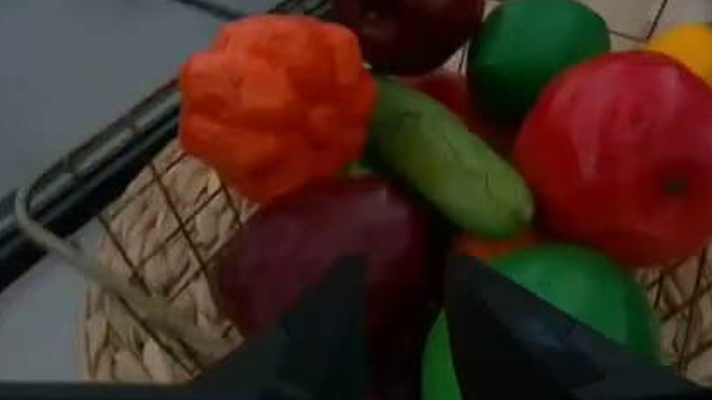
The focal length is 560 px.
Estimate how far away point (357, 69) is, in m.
0.222
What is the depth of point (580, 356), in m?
0.066
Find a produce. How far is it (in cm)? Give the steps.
Pixel: (277, 88)
Edge pixels: (181, 138), (363, 69)
Apparent size = √((363 − 181)² + (138 − 69)²) = 195 px
True size ≈ 7.6 cm
Distance from the camera = focal length × true size ÷ apparent size = 560 × 7.6 ÷ 195 = 21.8 cm
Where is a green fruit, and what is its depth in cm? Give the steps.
Pixel: (543, 33)
Edge pixels: (470, 93), (585, 3)
Apparent size = √((585 − 470)² + (93 − 3)²) = 146 px
True size ≈ 7.0 cm
Distance from the camera = focal length × true size ÷ apparent size = 560 × 7.0 ÷ 146 = 26.8 cm
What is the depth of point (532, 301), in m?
0.082
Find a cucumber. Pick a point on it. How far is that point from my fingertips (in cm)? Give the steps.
Where the fingertips would meet: at (413, 282), depth ≈ 11.0 cm
Cucumber: at (421, 143), depth ≈ 22.5 cm
Forward = object depth − fingertip depth = 22.5 − 11.0 = 11.5 cm
Right of the fingertips ≈ 1.4 cm
Down from the fingertips ≈ -3.6 cm
Straight-line distance = √(forward² + right² + down²) = √(11.5² + 1.4² + (-3.6)²) = 12.1 cm
